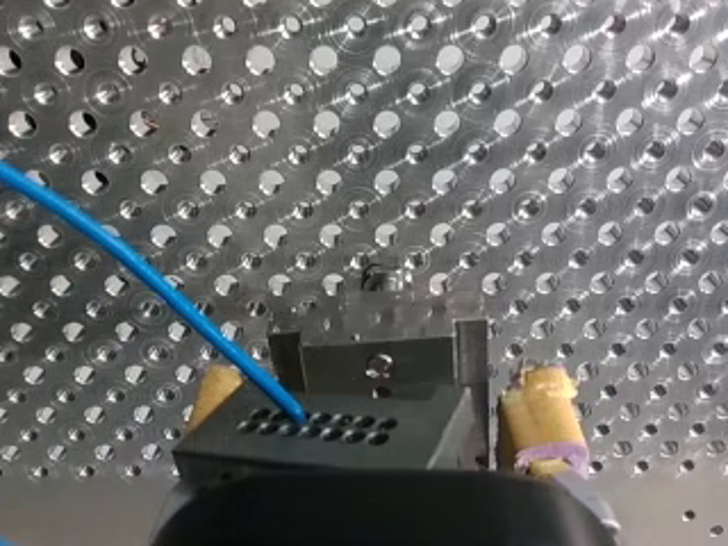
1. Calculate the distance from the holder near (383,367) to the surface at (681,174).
roughly 16.6 centimetres
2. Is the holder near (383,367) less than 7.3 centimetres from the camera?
no
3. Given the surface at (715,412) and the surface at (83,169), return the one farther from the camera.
the surface at (715,412)
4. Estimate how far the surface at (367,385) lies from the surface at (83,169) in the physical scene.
roughly 16.3 centimetres
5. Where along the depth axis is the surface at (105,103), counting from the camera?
roughly 23.8 centimetres
